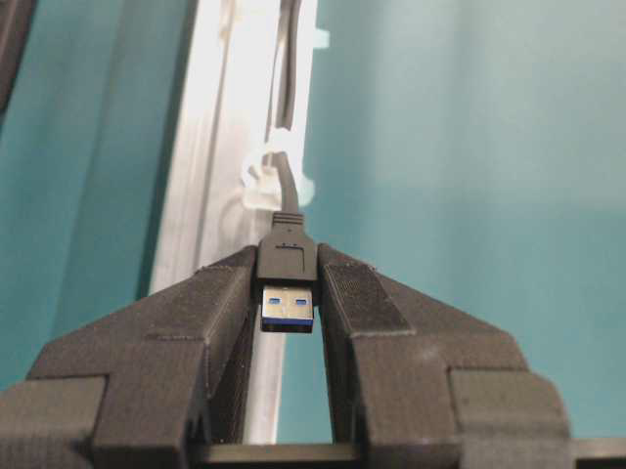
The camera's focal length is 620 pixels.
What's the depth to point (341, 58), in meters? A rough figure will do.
Looks like 0.34 m.
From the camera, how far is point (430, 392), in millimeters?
77 mm from the camera.
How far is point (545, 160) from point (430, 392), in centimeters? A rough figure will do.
~29 cm
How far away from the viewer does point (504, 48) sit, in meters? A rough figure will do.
Looks like 0.36 m.
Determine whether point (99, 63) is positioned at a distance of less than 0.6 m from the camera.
yes
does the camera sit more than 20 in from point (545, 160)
no
